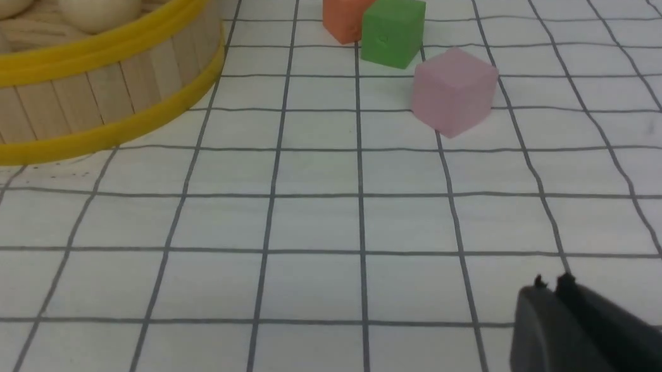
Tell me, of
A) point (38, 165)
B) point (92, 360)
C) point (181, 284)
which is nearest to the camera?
point (92, 360)

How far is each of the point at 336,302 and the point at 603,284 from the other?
0.125 meters

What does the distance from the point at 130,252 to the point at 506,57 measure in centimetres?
29.0

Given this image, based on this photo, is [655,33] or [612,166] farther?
[655,33]

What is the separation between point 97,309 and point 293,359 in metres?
0.096

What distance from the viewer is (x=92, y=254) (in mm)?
290

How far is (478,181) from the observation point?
0.322 meters

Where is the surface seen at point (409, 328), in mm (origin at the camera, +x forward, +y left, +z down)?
(256, -35, 63)

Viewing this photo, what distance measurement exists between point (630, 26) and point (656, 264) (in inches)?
9.37

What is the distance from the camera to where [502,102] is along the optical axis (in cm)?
37.5

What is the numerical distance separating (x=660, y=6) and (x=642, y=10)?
0.016 metres

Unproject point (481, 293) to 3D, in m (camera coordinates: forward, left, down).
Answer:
(0.268, -0.070, 0.050)

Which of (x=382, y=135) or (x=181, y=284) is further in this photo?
(x=382, y=135)

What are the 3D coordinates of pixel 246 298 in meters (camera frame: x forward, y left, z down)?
(0.268, 0.040, 0.053)

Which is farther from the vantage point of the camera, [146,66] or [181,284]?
[146,66]

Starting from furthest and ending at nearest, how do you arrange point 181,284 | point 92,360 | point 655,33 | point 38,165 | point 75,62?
1. point 655,33
2. point 38,165
3. point 75,62
4. point 181,284
5. point 92,360

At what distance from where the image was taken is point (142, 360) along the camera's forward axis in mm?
247

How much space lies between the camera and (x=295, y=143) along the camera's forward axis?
34.9 centimetres

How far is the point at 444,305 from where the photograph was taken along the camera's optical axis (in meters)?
0.264

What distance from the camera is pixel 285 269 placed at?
11.04 inches

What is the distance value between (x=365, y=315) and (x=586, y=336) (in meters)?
0.175

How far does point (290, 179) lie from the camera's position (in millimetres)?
326

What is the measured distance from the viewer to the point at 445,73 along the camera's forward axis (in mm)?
336
